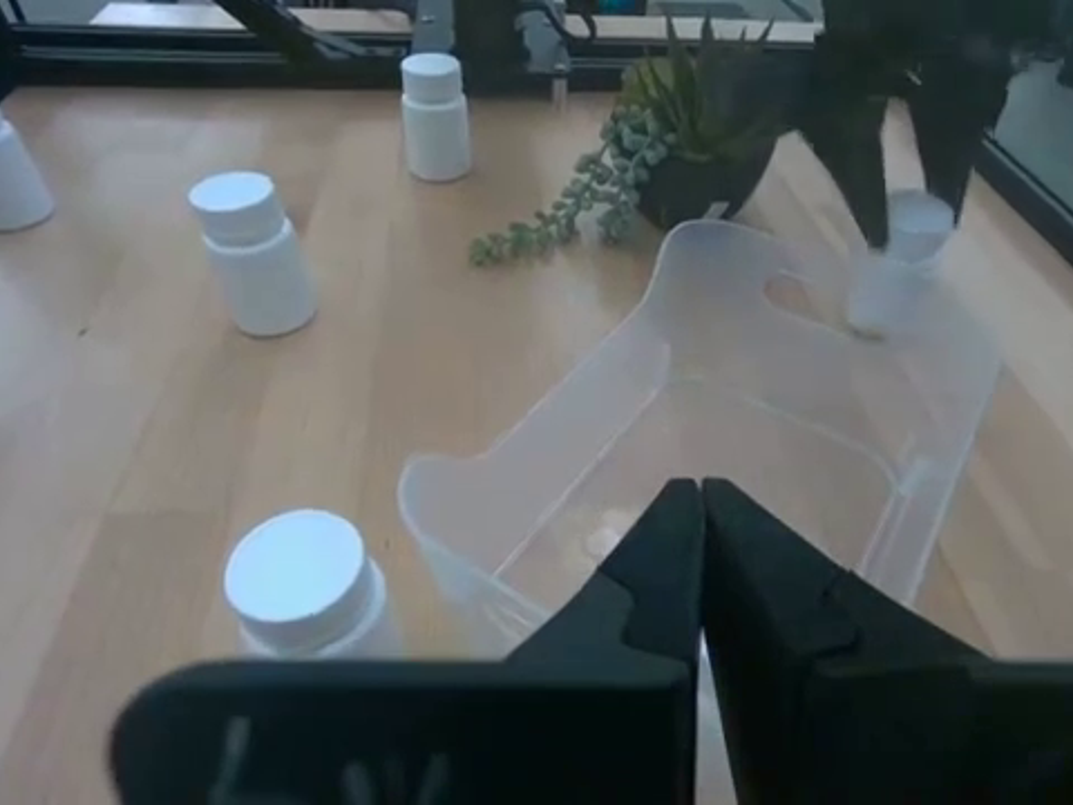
The bottle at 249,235 narrower than 2 centimeters? Yes or no?
=> no
Would carrying the cap at 300,593 to the bottle move it farther from the camera or closer to the camera?
=> farther
With respect to the bottle at 249,235, what is the relative position of the pot at 691,191 along the camera's left/right, up/down and forward/back axes? I need it in centimeters.
=> 20.7 centimeters right; 4.7 centimeters up; 9.5 centimeters forward
Holding the camera still, in which sideways direction must the cap at 300,593 be moved to be centred in the image?
=> right
